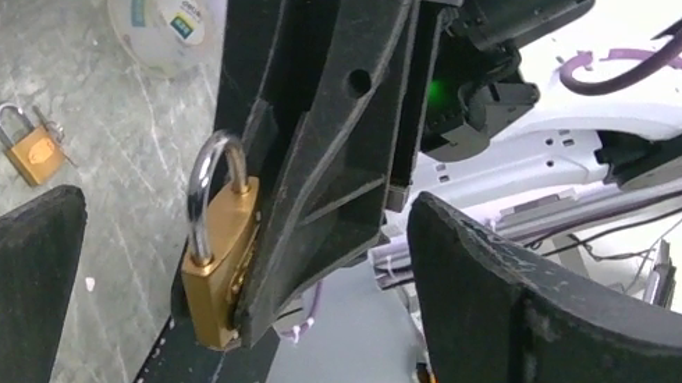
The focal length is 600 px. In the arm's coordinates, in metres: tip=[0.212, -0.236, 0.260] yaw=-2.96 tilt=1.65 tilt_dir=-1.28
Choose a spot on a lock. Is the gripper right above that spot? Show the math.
Lock: pixel (221, 256)
Spot straight below the gripper: (199, 218)
Gap right in the image ≈ 0.008 m
Gap up in the image ≈ -0.009 m
Image right, in the arm's axes = (cos(yaw), sin(yaw)) = (cos(-2.96), sin(-2.96)) = (-0.984, -0.181)
Image up, in the arm's axes = (-sin(yaw), cos(yaw)) = (0.181, -0.984)
Move = gap right * image right + gap up * image up = 0.008 * (-0.984, -0.181) + (-0.009) * (0.181, -0.984) = (-0.010, 0.007) m
Goal = tip + move = (0.212, -0.236) + (-0.010, 0.007) = (0.202, -0.229) m
Distance to move = sqrt((-0.010)^2 + 0.007^2) = 0.012 m
Lined up (within 0.02 m)? 0.012 < 0.02, so yes
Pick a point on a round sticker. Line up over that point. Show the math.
Round sticker: pixel (160, 20)
Spot straight below the gripper: (199, 218)
Gap right in the image ≈ 0.108 m (as if seen from straight overhead; perspective puts the point's pixel left of the landing spot)
Gap up in the image ≈ 0.383 m
Image right, in the arm's axes = (cos(yaw), sin(yaw)) = (cos(-2.96), sin(-2.96)) = (-0.984, -0.181)
Image up, in the arm's axes = (-sin(yaw), cos(yaw)) = (0.181, -0.984)
Move = gap right * image right + gap up * image up = 0.108 * (-0.984, -0.181) + 0.383 * (0.181, -0.984) = (-0.037, -0.396) m
Goal = tip + move = (0.212, -0.236) + (-0.037, -0.396) = (0.175, -0.632) m
Distance to move = sqrt((-0.037)^2 + (-0.396)^2) = 0.398 m
Already lined up (within 0.02 m)? 0.398 >= 0.02, so no
